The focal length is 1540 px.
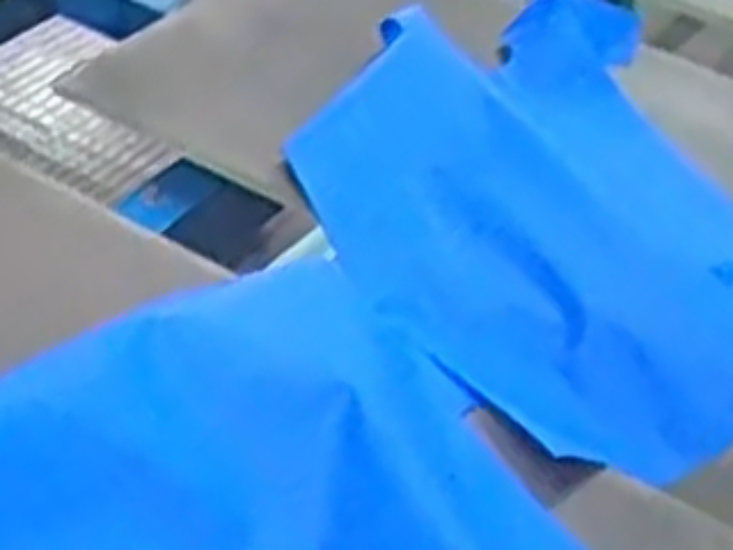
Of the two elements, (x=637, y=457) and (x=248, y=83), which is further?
(x=248, y=83)

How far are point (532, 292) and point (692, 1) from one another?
1.855ft

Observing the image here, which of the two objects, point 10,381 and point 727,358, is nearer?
point 10,381

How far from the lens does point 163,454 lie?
2.792 feet

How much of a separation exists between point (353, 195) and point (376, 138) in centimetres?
5.4

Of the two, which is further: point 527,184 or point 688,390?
point 527,184

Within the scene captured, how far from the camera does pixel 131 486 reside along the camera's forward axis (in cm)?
83.2

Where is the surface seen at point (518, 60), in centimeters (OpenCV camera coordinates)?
(12.7, -17.9, 129.4)

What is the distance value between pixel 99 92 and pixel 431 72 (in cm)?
26.0

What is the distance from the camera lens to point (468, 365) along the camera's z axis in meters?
1.01

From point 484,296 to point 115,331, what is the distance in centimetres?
26.6

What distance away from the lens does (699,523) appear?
3.024 ft

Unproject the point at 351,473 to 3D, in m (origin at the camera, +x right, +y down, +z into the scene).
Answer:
(-0.008, 0.108, 0.851)

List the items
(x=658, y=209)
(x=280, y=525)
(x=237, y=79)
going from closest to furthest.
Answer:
(x=280, y=525) → (x=658, y=209) → (x=237, y=79)

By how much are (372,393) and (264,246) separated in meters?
0.30

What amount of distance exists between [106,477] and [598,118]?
0.57 metres

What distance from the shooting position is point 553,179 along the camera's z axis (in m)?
1.12

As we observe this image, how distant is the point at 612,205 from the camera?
1.11 m

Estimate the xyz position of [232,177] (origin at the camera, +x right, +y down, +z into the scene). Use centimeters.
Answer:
(-10.2, -7.4, 116.3)

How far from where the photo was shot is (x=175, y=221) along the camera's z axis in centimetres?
120.7

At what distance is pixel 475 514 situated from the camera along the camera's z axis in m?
0.86

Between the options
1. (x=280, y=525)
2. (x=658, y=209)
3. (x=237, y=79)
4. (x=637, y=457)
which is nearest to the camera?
(x=280, y=525)

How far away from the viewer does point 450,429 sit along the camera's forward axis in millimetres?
941
